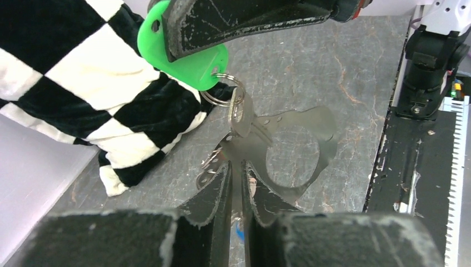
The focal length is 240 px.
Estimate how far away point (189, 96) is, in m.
0.581
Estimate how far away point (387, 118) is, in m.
0.509
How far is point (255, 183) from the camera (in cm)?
10.4
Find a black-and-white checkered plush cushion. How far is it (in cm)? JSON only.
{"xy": [84, 92], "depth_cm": 46.8}
